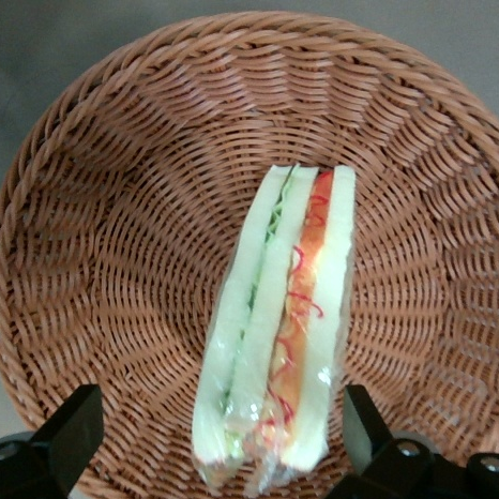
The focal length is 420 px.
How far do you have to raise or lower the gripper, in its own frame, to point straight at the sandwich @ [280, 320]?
2.8 centimetres up.

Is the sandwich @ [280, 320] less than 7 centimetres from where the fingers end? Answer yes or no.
Yes.

